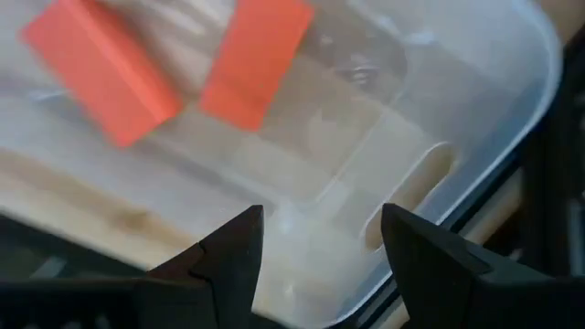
How much depth separates the spot at pixel [75, 27] from the spot at pixel [488, 63] in cm?
Answer: 4.5
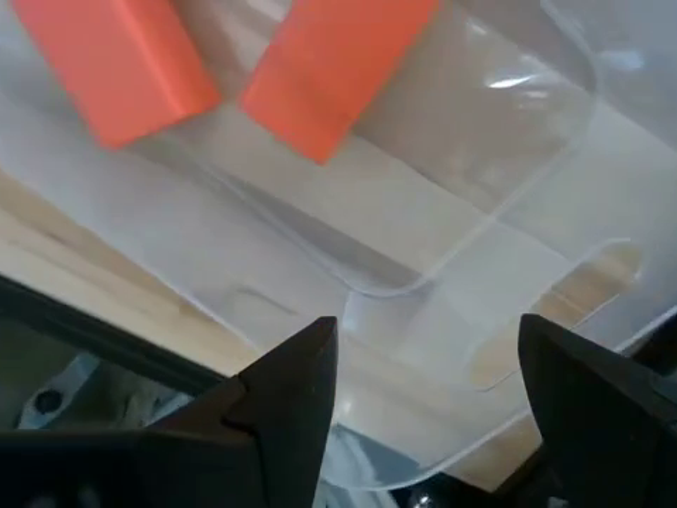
How much depth separates the spot at pixel [281, 450] from the spot at pixel [581, 26] in cm?
Answer: 6.7
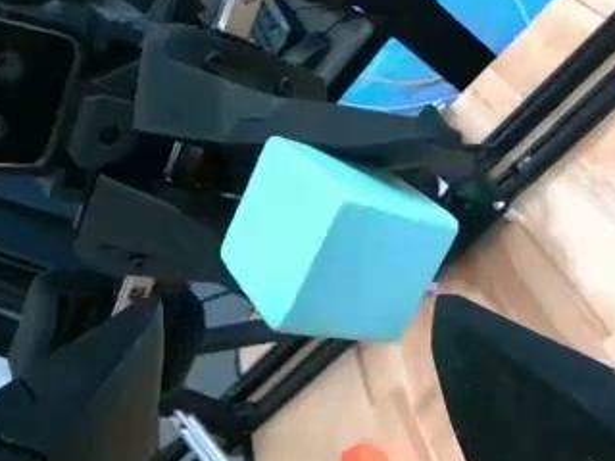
How much depth separates the spot at pixel [233, 112] from the spot at pixel [508, 306] in cm?
Answer: 43.4
